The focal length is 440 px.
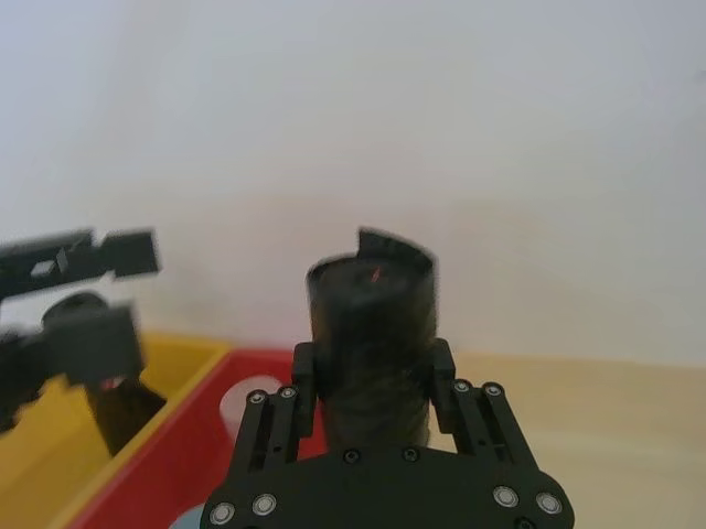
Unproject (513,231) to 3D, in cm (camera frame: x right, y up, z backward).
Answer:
(11.6, 2.4, -31.6)

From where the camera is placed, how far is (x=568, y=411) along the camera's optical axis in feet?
1.16

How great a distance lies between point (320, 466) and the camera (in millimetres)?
109

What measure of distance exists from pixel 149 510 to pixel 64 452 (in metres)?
0.17

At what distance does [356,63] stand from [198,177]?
0.17 metres

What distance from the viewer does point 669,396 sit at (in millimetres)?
321

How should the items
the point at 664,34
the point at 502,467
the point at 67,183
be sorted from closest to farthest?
the point at 502,467 → the point at 664,34 → the point at 67,183

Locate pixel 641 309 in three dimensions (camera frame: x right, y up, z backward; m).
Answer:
(0.207, -0.032, -0.309)

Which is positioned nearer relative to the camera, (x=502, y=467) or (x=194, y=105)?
(x=502, y=467)

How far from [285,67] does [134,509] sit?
33.9 cm

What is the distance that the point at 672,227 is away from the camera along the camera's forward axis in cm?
28.1

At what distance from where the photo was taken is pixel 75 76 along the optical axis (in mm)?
377

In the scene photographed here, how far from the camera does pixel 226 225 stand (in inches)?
15.58

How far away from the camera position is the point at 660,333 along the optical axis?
31.2 centimetres

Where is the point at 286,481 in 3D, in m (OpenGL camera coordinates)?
(-0.017, -0.053, -0.105)

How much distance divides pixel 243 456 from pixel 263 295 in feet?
0.99

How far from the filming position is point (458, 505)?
0.311 feet

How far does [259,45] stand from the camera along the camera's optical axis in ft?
1.04

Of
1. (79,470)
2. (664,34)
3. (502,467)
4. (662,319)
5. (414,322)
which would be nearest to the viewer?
(502,467)

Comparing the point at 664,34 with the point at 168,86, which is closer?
the point at 664,34

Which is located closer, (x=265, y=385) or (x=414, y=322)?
(x=414, y=322)

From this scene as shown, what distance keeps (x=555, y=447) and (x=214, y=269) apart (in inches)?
13.52

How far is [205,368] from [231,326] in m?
0.06
